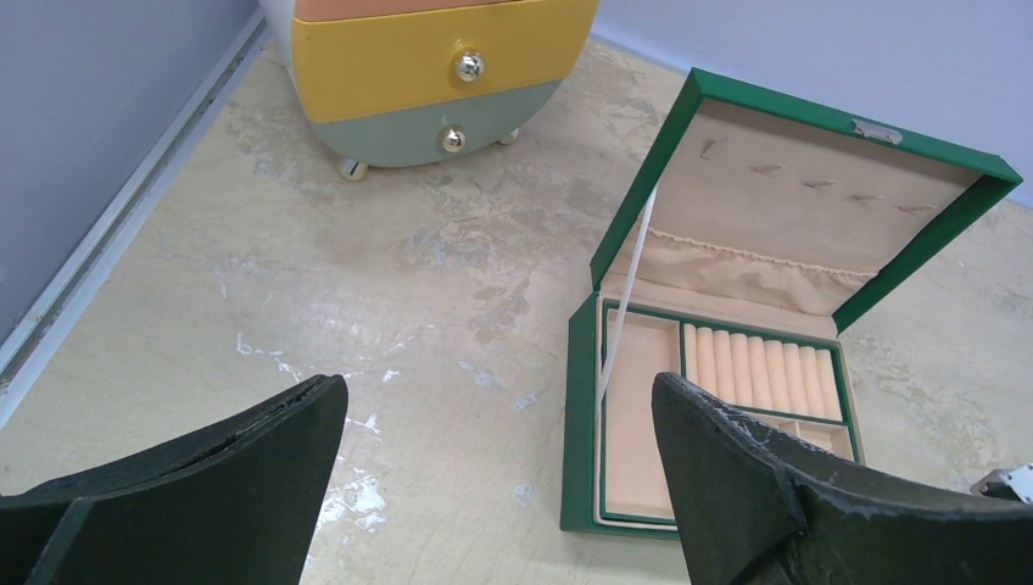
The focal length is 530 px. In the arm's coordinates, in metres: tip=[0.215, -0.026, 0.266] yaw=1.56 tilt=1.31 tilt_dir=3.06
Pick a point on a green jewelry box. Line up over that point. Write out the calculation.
Green jewelry box: pixel (798, 201)
Going straight down, the gripper lands at: (425, 494)
Error right in the picture ~ 0.229 m
Error up in the picture ~ 0.179 m
Picture right, in the arm's axes = (cos(yaw), sin(yaw)) = (cos(1.56), sin(1.56)) = (0.011, 1.000)
Picture up, in the arm's axes = (-sin(yaw), cos(yaw)) = (-1.000, 0.011)
Move = error right * picture right + error up * picture up = 0.229 * (0.011, 1.000) + 0.179 * (-1.000, 0.011) = (-0.176, 0.231) m
Target = tip + move = (0.215, -0.026) + (-0.176, 0.231) = (0.039, 0.205) m
Length of the move = sqrt((-0.176)**2 + 0.231**2) = 0.290 m
Lined up already (within 0.02 m)? 0.290 >= 0.02, so no
